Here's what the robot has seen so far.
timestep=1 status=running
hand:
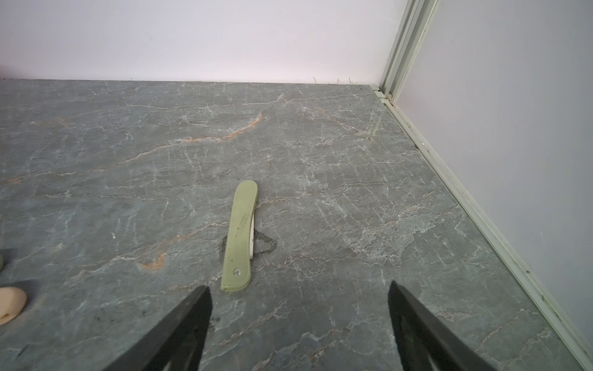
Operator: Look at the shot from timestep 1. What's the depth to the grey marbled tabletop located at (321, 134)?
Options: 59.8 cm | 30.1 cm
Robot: 30.1 cm
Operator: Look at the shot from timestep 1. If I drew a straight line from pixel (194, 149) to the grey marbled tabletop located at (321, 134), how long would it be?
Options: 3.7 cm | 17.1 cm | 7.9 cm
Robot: 17.1 cm
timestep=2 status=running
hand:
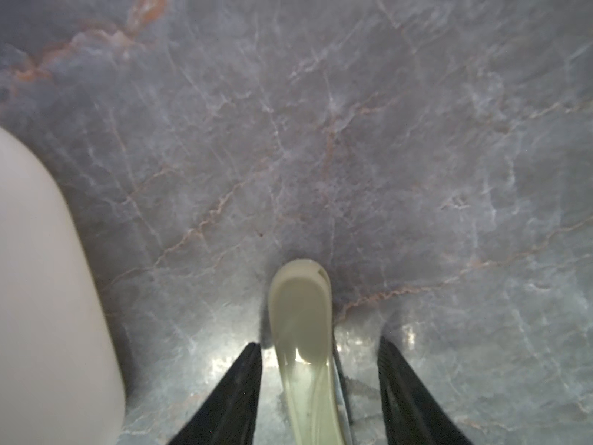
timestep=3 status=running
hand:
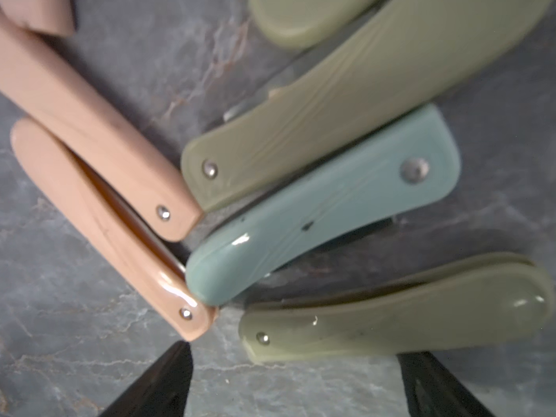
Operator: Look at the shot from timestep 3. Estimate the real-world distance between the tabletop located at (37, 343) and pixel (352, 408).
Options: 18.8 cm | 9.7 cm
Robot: 18.8 cm
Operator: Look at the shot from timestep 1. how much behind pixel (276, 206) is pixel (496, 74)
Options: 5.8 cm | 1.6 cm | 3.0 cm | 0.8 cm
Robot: 5.8 cm
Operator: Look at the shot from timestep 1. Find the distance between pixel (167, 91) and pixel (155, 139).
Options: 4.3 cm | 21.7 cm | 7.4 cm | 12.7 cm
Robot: 12.7 cm
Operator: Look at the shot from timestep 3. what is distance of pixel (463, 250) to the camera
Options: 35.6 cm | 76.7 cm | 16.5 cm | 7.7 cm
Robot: 7.7 cm
